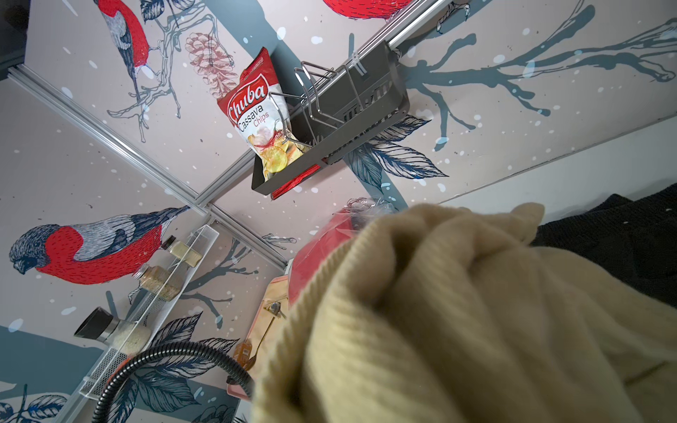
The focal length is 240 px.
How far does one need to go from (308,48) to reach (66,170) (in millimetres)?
736

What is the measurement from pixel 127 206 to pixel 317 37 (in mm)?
733

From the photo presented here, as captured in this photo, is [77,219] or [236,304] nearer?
[77,219]

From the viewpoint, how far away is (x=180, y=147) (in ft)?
2.457

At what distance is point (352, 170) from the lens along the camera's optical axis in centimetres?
71.7

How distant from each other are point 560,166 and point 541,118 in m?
0.107

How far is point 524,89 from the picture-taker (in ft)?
1.639

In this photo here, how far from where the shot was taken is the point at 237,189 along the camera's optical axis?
84.4cm

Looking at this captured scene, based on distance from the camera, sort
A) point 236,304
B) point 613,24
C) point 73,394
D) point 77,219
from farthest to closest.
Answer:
1. point 236,304
2. point 77,219
3. point 73,394
4. point 613,24

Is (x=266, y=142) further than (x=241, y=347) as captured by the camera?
No

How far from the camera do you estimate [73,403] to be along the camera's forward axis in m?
0.535

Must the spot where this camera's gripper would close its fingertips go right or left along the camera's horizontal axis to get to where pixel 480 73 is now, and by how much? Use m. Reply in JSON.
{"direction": "right", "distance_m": 0.293}

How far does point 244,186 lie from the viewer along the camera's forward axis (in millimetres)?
833

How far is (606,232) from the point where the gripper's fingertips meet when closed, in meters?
0.473

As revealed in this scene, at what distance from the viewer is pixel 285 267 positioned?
3.596 ft

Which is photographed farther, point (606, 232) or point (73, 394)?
point (73, 394)

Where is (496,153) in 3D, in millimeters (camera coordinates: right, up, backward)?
(390, 129, -591)

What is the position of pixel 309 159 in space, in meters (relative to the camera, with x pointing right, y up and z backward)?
(-0.061, 0.095, -0.483)

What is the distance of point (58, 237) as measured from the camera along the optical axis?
23.92 inches

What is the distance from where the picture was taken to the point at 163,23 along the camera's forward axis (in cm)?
52.3

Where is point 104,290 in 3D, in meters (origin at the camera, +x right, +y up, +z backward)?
(-0.634, -0.206, -0.639)

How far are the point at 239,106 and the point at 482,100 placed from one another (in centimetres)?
53.8

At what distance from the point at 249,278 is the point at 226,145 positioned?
0.503 meters

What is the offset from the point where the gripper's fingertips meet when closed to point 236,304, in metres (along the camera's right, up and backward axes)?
(-0.388, -0.283, -0.797)

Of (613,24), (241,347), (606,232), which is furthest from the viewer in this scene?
(241,347)

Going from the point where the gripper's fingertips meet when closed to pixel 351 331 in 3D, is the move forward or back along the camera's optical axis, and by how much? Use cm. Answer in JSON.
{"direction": "back", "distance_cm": 4.4}

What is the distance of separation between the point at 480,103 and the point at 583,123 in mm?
214
